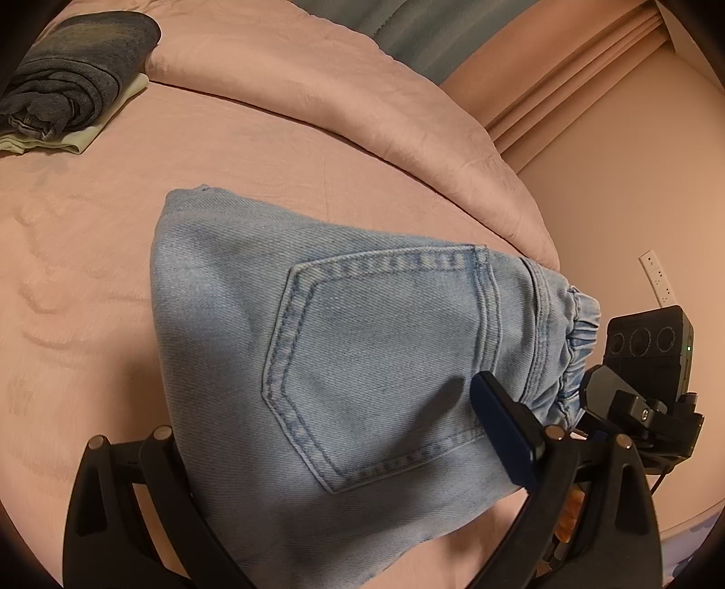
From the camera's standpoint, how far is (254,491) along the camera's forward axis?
0.219 ft

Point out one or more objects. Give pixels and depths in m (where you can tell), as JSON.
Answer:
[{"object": "dark folded garment", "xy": [72, 85]}, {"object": "pink duvet", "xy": [317, 78], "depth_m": 0.227}, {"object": "pink bed", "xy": [113, 226]}, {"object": "folded light-blue denim pants", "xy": [362, 363], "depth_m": 0.088}]

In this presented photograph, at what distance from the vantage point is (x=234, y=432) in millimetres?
68

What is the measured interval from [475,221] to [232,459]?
460 mm

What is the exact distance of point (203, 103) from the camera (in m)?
0.20

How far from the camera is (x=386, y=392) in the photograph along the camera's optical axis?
9.2cm

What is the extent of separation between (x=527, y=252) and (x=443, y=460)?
0.54m

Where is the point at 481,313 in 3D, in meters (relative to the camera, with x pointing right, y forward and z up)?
(0.048, 0.105, -0.006)

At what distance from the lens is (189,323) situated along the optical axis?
69mm

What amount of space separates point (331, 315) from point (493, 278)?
7.0cm

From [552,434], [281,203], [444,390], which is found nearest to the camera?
[552,434]

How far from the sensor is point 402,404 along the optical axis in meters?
0.09

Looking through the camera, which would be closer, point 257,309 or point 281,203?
point 257,309

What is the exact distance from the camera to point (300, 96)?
23.2 centimetres

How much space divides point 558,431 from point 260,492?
0.09m

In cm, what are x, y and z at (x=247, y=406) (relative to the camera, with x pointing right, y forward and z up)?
(-3.3, 7.2, -3.1)

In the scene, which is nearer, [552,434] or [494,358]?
[552,434]

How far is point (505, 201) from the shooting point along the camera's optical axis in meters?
0.41
